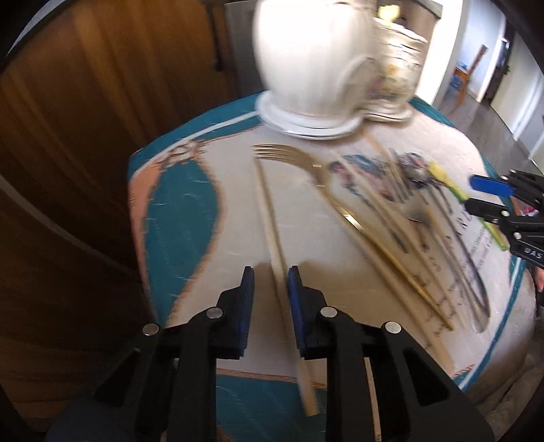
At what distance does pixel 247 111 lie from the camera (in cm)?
20.6

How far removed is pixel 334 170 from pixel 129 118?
323 millimetres

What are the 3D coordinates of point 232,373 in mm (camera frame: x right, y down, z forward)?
(-22, 88, 98)

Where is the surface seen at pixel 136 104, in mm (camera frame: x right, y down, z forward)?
(-212, -189, 246)

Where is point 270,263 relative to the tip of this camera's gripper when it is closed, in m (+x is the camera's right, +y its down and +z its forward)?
(0.001, -0.009, 0.001)

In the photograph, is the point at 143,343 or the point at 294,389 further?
the point at 294,389

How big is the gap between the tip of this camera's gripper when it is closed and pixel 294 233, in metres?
0.04

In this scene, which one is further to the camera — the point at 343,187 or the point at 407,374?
the point at 343,187

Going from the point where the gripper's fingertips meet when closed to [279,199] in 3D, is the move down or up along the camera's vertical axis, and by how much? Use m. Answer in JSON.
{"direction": "up", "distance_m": 0.052}

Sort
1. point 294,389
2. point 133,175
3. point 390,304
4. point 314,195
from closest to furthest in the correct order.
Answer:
point 294,389, point 390,304, point 314,195, point 133,175

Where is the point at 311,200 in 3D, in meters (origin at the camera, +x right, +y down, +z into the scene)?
(0.032, -0.017, 0.153)

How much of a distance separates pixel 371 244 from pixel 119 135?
1.264 feet

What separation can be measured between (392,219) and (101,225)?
1.692 feet

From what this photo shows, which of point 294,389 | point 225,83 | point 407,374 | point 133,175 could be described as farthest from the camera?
point 225,83

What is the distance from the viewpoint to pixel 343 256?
13.2 centimetres

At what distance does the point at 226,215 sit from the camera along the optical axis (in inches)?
5.85

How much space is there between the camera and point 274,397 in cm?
9.1

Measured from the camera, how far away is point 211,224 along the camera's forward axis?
14.5 centimetres

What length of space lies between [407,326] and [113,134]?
44.0 cm

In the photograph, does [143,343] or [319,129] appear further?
[319,129]

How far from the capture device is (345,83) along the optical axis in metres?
0.11

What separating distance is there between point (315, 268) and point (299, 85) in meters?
0.13

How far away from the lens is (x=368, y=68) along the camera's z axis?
0.11 m

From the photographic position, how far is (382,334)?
63 mm

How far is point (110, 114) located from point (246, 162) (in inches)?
10.50

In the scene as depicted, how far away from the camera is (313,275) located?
0.13 metres

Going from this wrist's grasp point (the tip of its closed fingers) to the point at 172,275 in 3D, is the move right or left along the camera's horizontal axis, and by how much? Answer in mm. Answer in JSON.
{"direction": "left", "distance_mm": 65}
